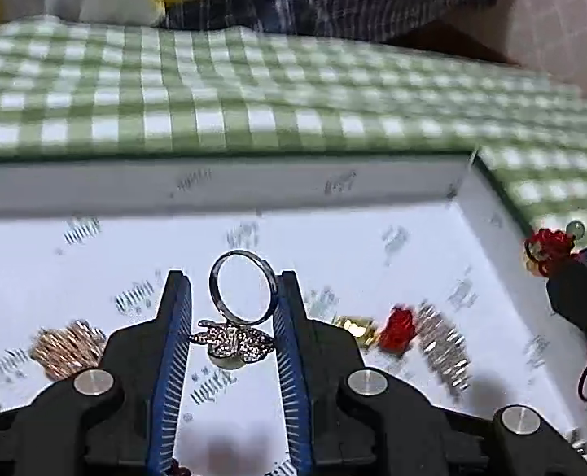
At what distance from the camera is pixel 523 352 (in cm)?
21.5

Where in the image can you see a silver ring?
(237, 331)

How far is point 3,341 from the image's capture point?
0.165 meters

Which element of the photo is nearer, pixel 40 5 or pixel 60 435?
pixel 60 435

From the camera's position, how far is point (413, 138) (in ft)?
0.983

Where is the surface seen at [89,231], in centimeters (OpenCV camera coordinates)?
(-8.9, -0.1, 20.9)

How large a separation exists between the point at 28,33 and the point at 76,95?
0.115 metres

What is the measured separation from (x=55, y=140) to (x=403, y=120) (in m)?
0.211

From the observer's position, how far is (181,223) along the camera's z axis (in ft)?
0.738

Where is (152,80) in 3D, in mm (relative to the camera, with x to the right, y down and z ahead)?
(-94, -105, 316)

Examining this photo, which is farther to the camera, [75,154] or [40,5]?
[40,5]

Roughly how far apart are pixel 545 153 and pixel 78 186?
12.34 inches

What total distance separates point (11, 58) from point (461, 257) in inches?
12.31

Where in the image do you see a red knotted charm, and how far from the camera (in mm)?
[549,247], 140 mm

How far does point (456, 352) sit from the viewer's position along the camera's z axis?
20.4cm

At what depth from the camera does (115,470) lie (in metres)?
0.068

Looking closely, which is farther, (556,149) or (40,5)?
(40,5)

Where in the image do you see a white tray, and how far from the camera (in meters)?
(497,199), 0.244 meters

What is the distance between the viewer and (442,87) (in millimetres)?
417

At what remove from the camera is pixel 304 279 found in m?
0.219
